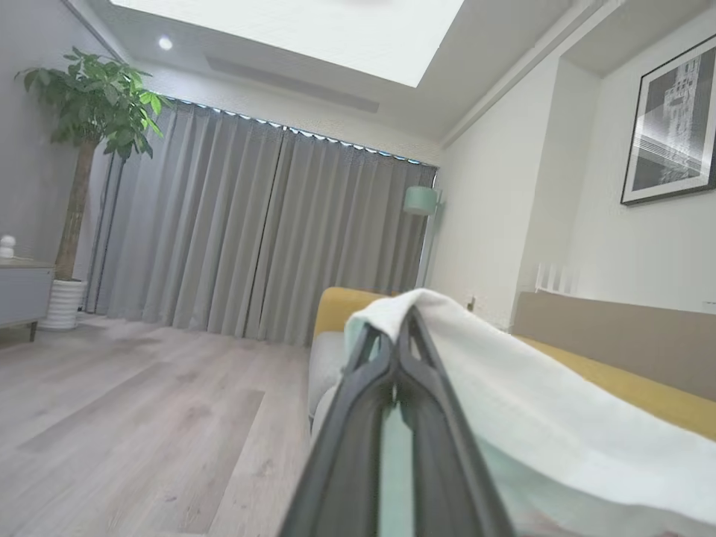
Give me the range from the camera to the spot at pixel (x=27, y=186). approximately 8.2 feet
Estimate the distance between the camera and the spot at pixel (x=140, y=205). approximately 11.1 feet
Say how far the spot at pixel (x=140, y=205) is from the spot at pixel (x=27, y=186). approximately 3.0 feet
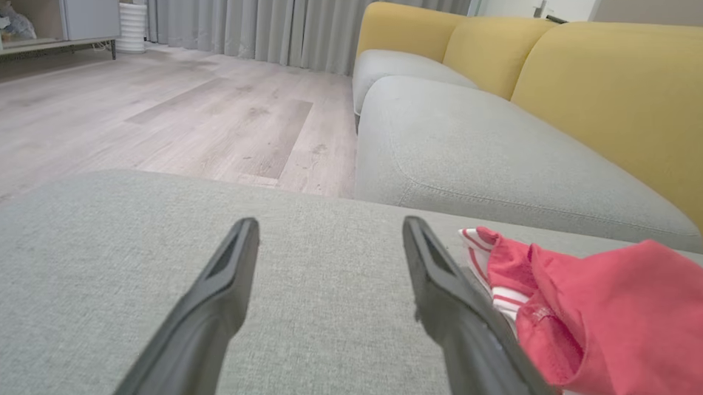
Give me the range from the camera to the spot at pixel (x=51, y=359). approximately 0.5 feet
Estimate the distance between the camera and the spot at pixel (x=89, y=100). approximately 5.2 feet
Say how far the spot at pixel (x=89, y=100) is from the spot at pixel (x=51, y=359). approximately 6.1 feet
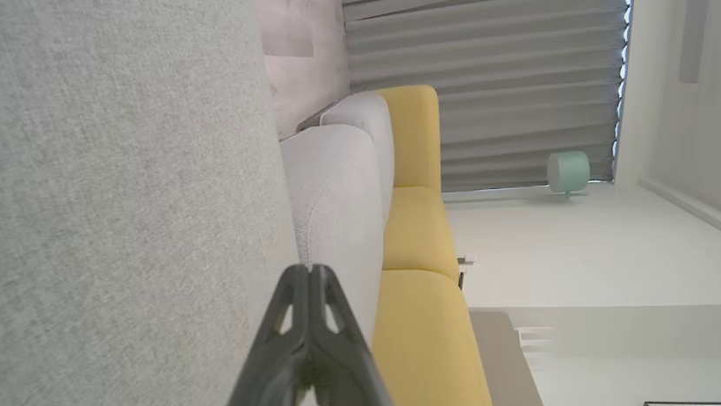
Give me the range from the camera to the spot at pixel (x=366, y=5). approximately 11.2 feet
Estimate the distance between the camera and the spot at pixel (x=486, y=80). approximately 11.6 feet
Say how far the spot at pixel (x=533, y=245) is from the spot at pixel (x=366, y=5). approximately 7.0 feet
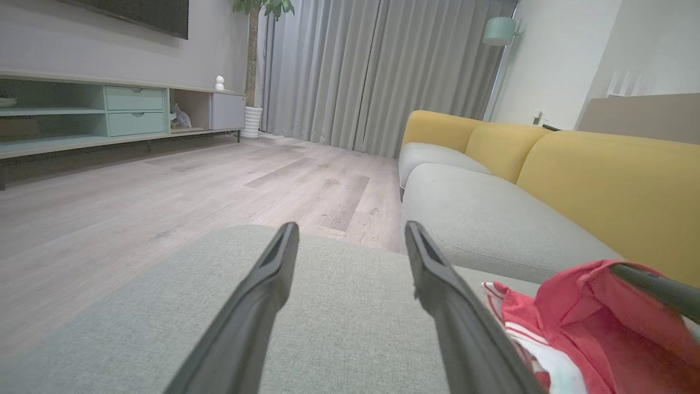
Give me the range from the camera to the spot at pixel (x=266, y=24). approximately 11.0 feet
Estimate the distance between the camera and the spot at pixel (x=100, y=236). approximately 3.0 feet
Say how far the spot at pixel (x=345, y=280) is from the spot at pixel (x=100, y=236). approximately 3.5 feet
